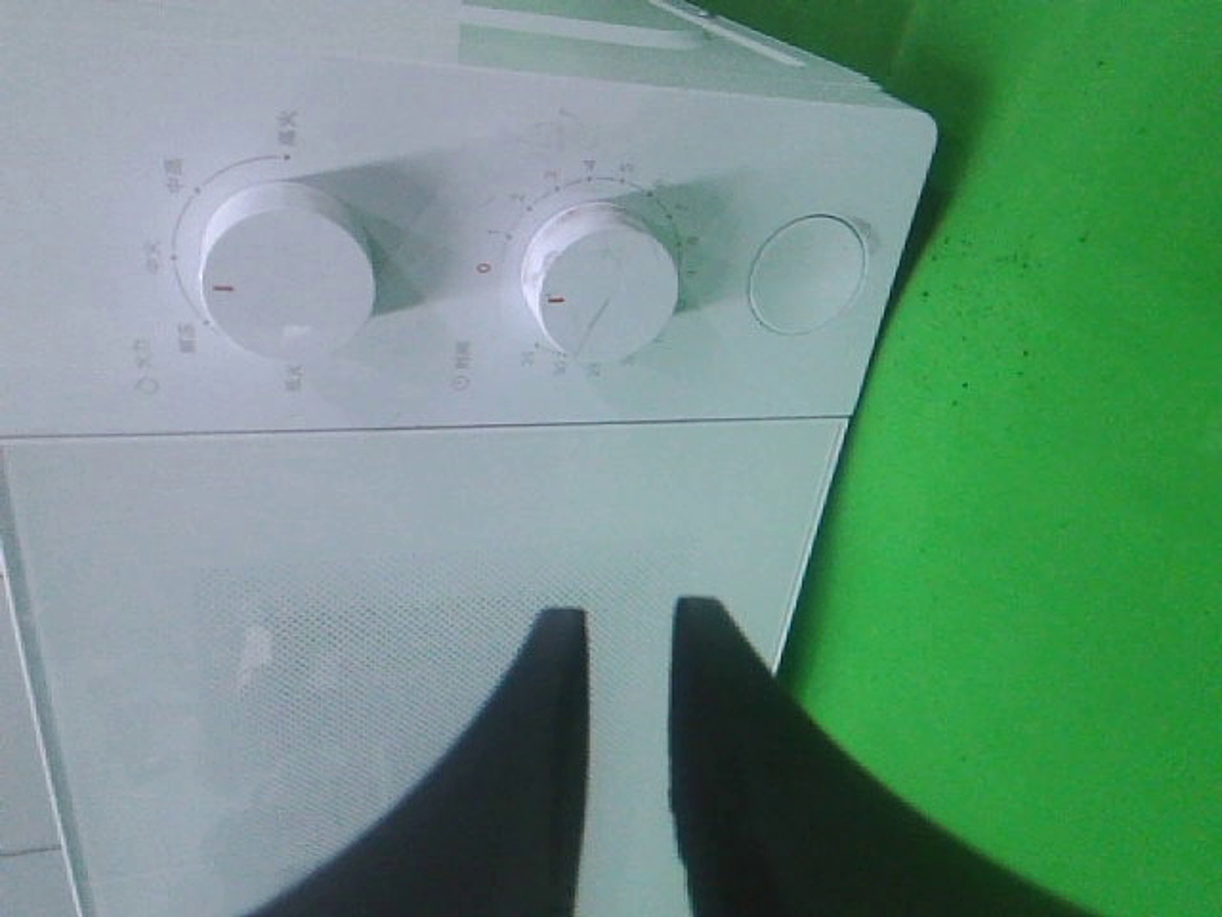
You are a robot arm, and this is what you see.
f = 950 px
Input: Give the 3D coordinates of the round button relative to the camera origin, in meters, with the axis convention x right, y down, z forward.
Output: 0.054, -0.040, 0.261
